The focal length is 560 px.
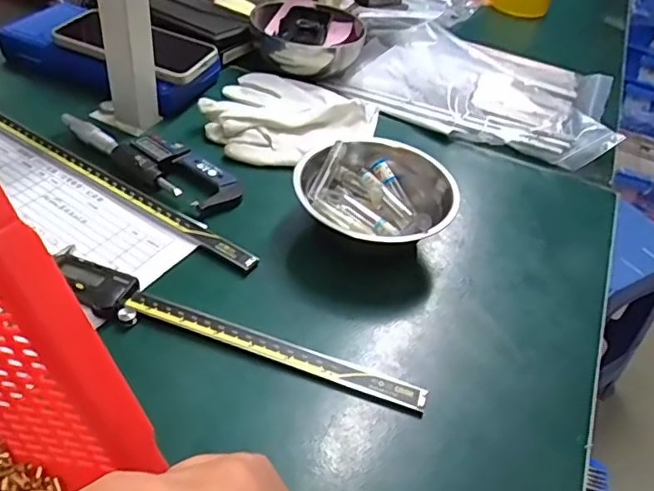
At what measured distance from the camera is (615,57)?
0.892 metres

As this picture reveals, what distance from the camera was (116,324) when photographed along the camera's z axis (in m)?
0.374

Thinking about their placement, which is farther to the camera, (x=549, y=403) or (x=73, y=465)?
(x=549, y=403)

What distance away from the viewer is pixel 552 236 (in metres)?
0.498

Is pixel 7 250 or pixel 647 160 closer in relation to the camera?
pixel 7 250

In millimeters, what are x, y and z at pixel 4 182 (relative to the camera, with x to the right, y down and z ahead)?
(-272, -53, 474)

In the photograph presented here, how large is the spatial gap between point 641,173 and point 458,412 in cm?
156.6

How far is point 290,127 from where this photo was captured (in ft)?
1.825

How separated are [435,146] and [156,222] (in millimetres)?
304

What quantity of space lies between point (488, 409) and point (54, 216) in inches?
13.98

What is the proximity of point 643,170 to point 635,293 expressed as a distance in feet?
2.562

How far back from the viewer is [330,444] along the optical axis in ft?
1.099

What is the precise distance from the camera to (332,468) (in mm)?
326

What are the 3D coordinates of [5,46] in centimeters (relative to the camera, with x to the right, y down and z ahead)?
(-34.3, -21.3, 60.0)

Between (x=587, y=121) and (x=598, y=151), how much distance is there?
49 mm

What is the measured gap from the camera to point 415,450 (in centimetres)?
33.7

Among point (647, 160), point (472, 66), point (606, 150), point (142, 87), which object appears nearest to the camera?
point (142, 87)

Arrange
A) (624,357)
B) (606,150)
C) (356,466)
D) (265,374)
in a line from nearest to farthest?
(356,466) → (265,374) → (606,150) → (624,357)

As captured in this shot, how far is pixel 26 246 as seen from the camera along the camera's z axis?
0.672ft

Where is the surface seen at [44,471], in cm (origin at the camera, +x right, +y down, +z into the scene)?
(-14.4, 11.5, 28.7)

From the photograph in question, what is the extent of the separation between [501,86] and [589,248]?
25.7cm

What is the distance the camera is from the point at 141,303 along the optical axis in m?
0.383
